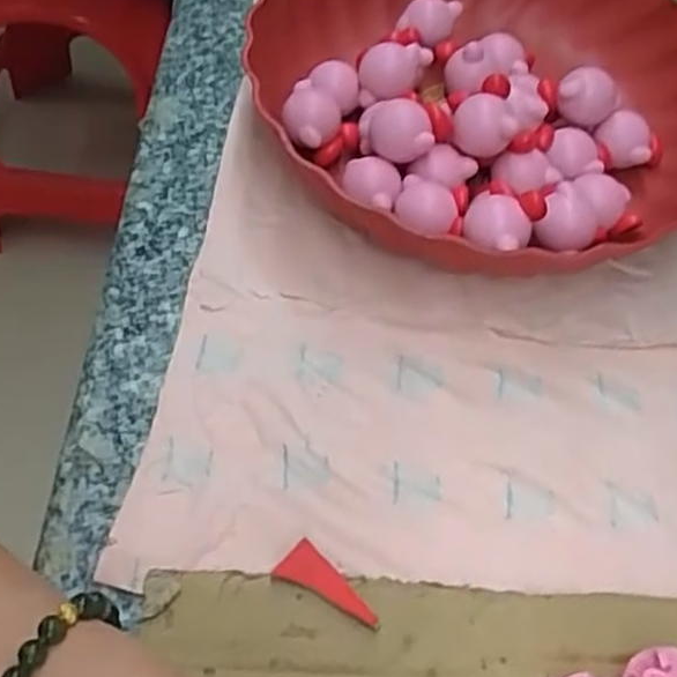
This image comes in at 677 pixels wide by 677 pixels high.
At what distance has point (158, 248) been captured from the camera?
384mm

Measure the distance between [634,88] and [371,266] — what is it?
0.655 ft

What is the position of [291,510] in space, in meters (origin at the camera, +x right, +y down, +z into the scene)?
(-0.018, 0.066, 0.319)

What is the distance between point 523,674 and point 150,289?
218mm

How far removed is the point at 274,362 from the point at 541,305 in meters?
0.128

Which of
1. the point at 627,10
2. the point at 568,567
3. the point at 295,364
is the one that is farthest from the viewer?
the point at 627,10

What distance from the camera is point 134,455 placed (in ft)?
1.073

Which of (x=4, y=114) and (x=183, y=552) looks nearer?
(x=183, y=552)

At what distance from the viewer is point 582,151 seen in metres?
0.407

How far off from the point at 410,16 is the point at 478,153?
0.394 feet

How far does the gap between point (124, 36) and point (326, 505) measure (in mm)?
905

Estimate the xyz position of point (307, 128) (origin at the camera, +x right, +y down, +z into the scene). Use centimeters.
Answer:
(-1.5, -10.2, 39.4)

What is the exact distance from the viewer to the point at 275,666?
0.286m

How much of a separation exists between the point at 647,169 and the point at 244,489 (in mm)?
277

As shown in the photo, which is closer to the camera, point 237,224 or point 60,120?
point 237,224

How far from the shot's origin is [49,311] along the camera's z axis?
4.409 feet

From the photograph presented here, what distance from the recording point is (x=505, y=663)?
29.0cm

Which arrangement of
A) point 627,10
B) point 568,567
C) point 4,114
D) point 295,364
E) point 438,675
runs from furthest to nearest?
1. point 4,114
2. point 627,10
3. point 295,364
4. point 568,567
5. point 438,675

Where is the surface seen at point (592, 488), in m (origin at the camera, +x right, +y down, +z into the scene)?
(0.103, 0.060, 0.337)

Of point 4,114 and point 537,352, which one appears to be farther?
point 4,114

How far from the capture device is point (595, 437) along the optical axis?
35.1 centimetres

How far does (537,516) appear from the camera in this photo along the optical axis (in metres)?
0.328

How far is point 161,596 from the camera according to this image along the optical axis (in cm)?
29.2
